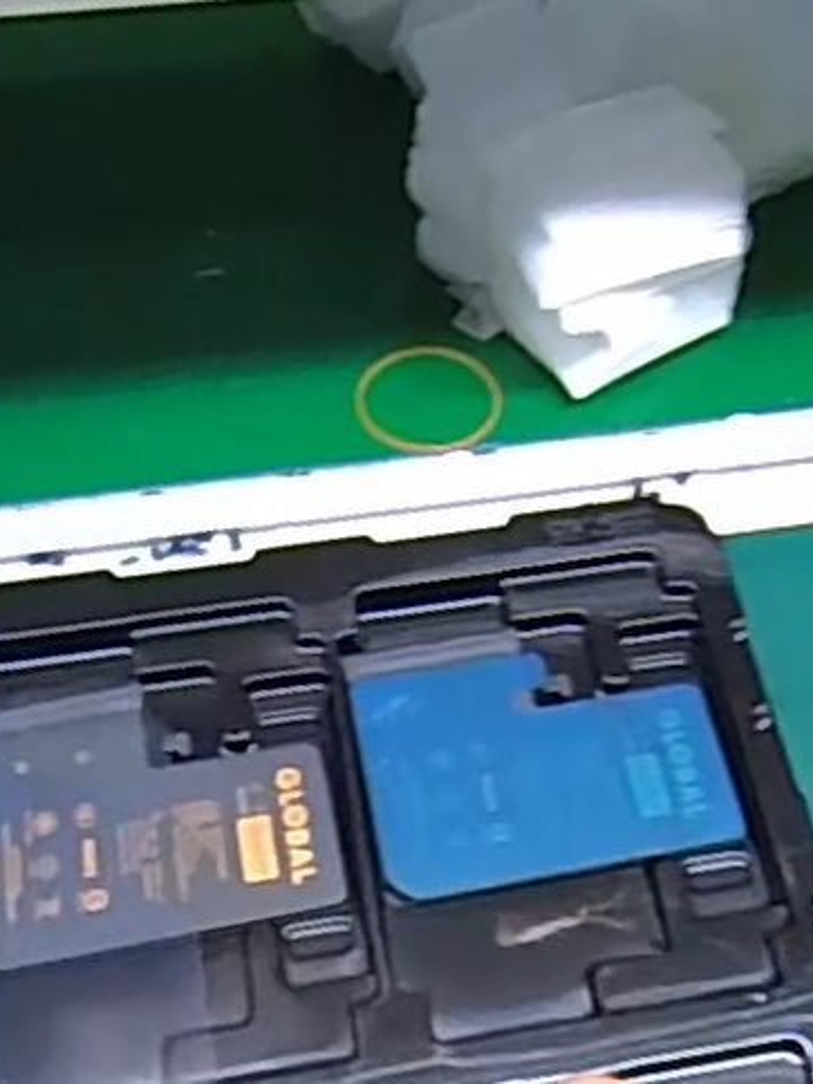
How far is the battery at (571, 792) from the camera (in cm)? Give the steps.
Edges: (365, 792), (715, 727)
Real size ≈ 9.0 cm
Apparent size = √((715 - 365)² + (792 - 727)²) = 356 px
Focal length ≈ 1430 px
Depth = focal length · real size / apparent size = 1430 · 9.0 / 356 = 36.2 cm
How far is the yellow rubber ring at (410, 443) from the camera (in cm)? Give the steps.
Edges: (351, 400), (504, 400)
Real size ≈ 5.0 cm
Apparent size = 504 - 351 = 153 px
Depth = focal length · real size / apparent size = 1430 · 5.0 / 153 = 46.7 cm
